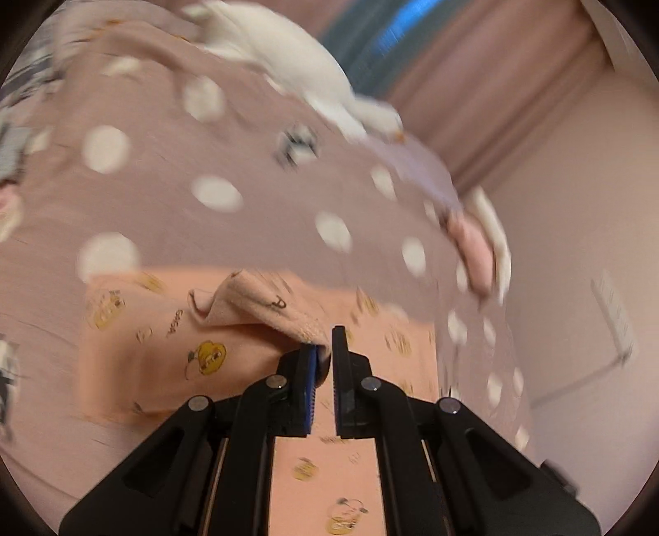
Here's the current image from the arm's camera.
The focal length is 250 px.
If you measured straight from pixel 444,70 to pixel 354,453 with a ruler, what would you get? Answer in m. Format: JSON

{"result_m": 1.384}

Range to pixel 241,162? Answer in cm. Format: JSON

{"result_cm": 36.4}

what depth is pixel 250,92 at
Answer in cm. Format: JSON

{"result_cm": 35.1}

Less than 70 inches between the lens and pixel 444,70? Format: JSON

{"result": true}

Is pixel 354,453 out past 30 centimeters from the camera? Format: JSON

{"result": false}

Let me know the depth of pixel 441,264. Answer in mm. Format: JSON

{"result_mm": 548}

